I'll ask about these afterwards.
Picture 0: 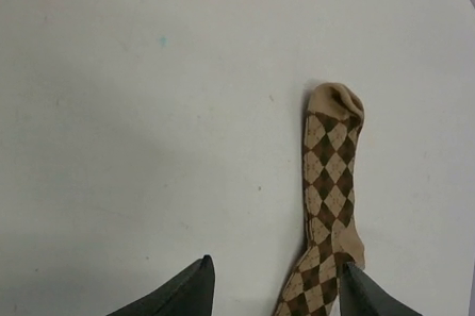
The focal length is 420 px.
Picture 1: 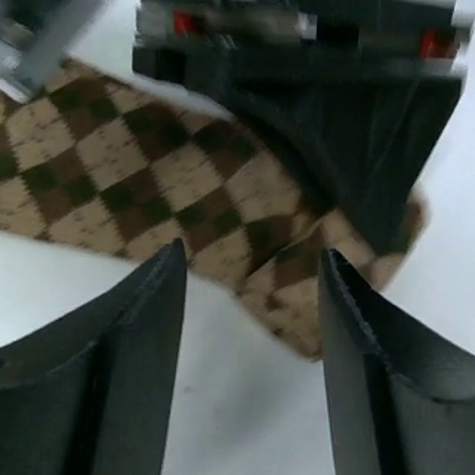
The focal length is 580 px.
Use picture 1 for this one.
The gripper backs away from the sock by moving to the right.
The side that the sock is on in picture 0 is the right.
